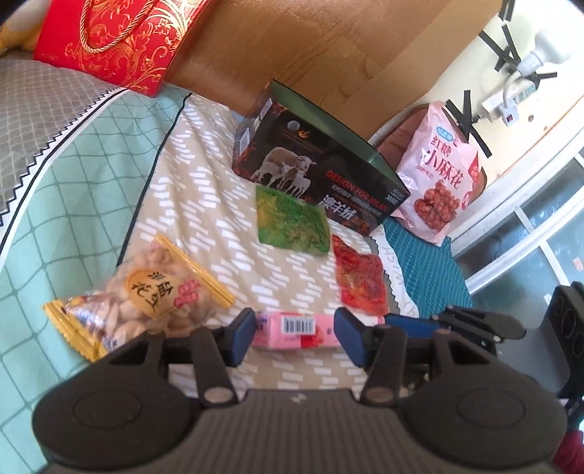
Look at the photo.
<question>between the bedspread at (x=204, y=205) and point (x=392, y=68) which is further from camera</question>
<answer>Point (x=392, y=68).</answer>
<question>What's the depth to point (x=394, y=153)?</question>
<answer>Approximately 48 centimeters.</answer>
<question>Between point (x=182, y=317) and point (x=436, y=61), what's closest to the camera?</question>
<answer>Point (x=182, y=317).</answer>
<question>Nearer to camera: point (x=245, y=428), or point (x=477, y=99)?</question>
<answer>Point (x=245, y=428).</answer>
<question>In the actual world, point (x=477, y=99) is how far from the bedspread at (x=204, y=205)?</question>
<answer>Approximately 56 centimeters.</answer>
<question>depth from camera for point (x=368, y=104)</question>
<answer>Approximately 41 centimeters.</answer>
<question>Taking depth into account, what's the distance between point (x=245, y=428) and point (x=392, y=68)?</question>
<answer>Approximately 47 centimeters.</answer>
